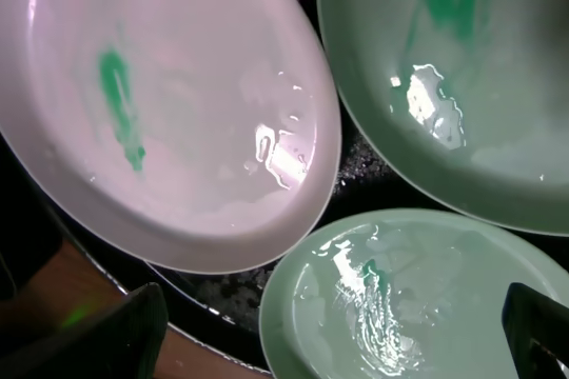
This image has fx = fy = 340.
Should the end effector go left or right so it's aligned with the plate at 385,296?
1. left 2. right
2
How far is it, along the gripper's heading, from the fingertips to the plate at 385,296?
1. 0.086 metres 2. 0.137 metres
1
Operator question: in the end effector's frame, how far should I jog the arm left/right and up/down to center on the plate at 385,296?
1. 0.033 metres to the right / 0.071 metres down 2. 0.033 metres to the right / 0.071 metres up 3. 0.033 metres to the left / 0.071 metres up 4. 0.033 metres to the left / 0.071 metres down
1
